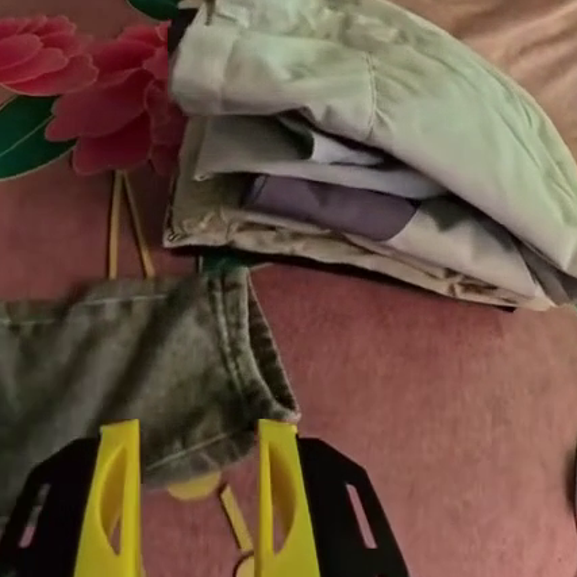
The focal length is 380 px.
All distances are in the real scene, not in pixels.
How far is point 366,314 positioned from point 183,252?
178mm

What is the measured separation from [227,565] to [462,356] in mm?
303

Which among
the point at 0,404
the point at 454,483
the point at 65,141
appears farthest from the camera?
the point at 65,141

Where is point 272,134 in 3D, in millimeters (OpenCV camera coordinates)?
(-7, -107, 266)

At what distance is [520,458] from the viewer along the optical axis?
34.5 cm

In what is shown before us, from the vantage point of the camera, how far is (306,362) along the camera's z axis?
1.052ft

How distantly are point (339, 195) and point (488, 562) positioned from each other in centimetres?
34.7

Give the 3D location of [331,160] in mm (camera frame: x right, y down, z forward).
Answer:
(31, -87, 263)

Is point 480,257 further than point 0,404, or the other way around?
point 480,257

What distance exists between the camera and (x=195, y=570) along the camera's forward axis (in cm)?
21.1

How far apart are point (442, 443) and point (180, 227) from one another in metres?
0.297

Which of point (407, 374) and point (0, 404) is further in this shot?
point (407, 374)

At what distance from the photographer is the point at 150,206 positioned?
368 mm

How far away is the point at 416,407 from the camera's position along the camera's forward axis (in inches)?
13.06

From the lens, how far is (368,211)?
0.955 ft

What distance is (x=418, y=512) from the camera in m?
0.283

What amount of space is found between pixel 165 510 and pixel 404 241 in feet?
0.896

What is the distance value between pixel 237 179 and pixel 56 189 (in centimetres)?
20.4

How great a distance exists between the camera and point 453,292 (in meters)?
0.379

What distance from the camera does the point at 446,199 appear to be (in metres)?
0.315

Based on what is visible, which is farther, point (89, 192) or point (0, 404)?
point (89, 192)

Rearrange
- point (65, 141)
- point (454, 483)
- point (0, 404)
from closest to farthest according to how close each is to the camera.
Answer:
point (0, 404) < point (454, 483) < point (65, 141)

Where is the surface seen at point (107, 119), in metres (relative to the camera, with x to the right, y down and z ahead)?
(-0.201, -0.222, 0.429)
